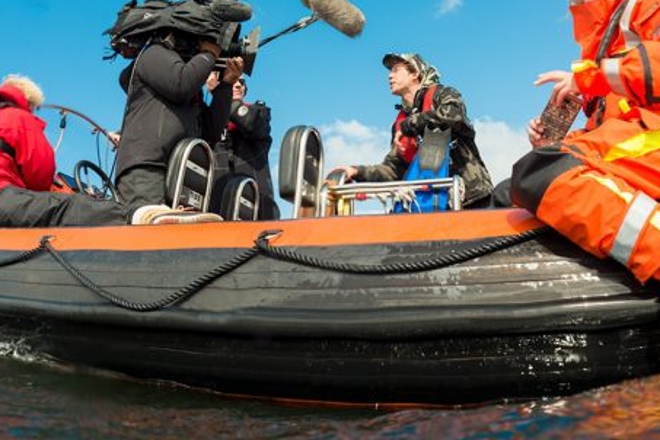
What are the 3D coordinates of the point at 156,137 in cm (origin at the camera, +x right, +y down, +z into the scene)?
(-96, -46, 382)

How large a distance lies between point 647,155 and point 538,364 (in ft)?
2.54

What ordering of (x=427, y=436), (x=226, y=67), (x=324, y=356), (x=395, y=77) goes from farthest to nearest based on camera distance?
(x=395, y=77), (x=226, y=67), (x=324, y=356), (x=427, y=436)

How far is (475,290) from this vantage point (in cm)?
225

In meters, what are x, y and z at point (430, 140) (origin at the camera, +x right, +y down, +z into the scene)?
(0.65, -0.51, 4.35)

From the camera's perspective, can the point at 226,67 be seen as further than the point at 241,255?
Yes

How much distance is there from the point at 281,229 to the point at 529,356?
1.07 m

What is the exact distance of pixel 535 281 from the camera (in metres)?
2.20

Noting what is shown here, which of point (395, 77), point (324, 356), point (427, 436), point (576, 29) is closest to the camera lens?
point (427, 436)

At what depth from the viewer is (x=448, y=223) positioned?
8.04 ft

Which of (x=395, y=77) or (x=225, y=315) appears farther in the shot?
(x=395, y=77)

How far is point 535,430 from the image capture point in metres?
1.61

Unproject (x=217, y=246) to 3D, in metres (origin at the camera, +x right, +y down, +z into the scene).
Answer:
(-0.45, 0.11, 2.76)

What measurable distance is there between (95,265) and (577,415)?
2.12m

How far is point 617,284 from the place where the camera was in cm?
214

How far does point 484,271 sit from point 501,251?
0.09 meters

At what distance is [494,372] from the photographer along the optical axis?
2232mm

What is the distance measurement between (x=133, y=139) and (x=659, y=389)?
9.64 feet

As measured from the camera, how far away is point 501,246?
2260 millimetres

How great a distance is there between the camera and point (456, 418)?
1.90m

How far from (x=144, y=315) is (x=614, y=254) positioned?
1.79 m

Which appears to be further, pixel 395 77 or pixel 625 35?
pixel 395 77

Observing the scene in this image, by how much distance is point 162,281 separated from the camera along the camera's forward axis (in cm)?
279
